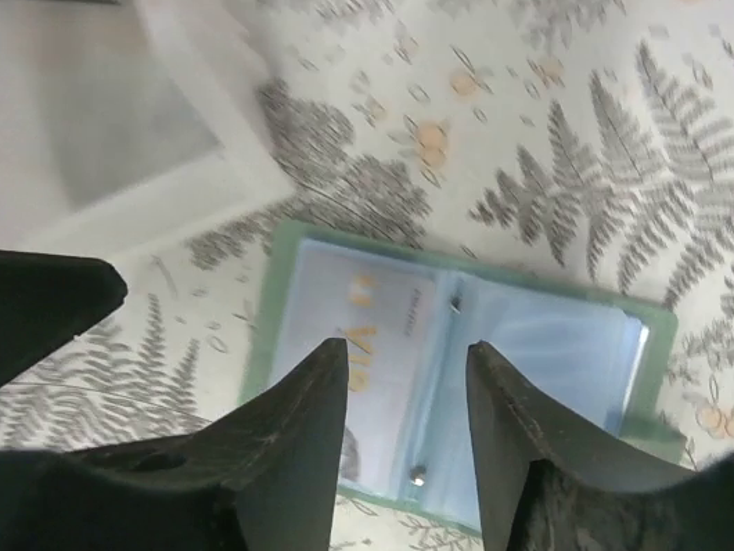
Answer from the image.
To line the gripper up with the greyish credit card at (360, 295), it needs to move 18 millimetres to the left.
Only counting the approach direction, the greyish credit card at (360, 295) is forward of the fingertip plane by 63 millimetres.
